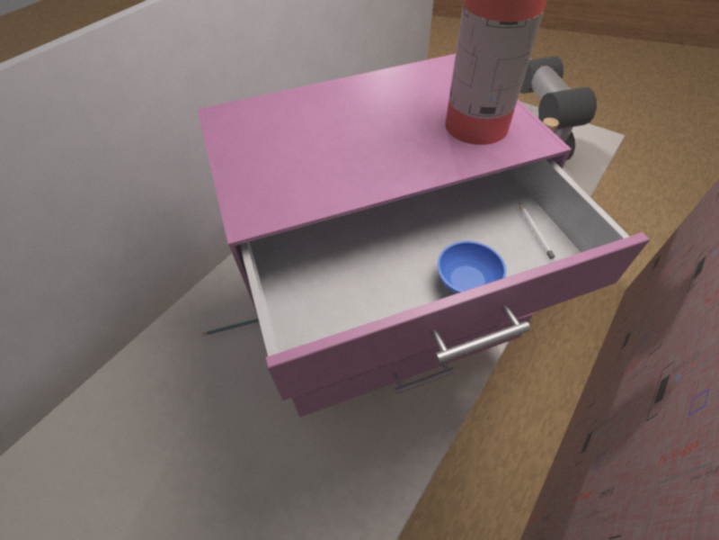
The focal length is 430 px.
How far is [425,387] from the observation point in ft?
2.85

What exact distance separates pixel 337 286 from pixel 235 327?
490mm

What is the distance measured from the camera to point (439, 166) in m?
0.55

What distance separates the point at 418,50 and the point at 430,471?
1.36 metres

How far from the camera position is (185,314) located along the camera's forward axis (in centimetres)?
98.8

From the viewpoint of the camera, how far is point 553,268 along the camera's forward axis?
455mm

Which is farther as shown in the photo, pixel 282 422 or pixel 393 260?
pixel 282 422

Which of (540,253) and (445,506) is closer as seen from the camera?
(540,253)

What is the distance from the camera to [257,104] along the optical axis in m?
0.65

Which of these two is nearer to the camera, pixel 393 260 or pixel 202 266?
pixel 393 260

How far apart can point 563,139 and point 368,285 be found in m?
0.81

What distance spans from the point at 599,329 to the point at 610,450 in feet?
2.76

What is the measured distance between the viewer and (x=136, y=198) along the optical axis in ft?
2.79

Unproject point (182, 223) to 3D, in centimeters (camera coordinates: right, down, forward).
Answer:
(-40.7, -10.7, 97.9)

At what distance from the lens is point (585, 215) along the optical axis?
21.50 inches

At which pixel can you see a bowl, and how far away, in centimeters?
(469, 265), 56.0 centimeters

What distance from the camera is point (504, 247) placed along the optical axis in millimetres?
583

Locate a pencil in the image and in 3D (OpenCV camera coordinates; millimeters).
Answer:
(537,232), at (246, -52, 588)

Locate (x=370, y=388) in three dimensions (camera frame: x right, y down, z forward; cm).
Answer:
(2.0, 20.8, 74.7)
